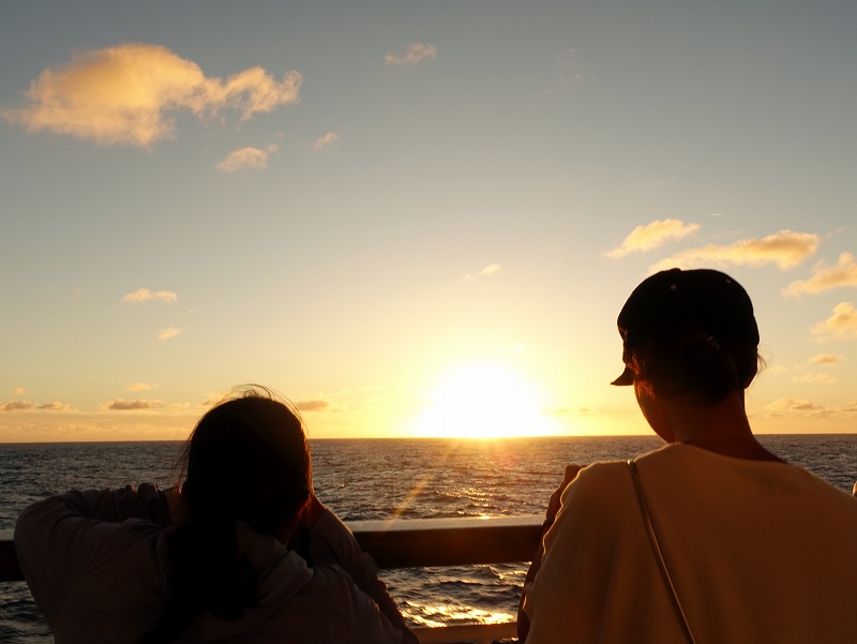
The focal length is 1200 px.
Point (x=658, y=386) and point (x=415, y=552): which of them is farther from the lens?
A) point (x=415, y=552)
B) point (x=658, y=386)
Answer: A)
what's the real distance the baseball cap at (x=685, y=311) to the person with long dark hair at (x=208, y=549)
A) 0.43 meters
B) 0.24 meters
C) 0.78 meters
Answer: C)
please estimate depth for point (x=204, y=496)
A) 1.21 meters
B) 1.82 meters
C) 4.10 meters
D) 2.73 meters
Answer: B)
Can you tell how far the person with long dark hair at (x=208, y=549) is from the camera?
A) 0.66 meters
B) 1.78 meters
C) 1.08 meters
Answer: B)
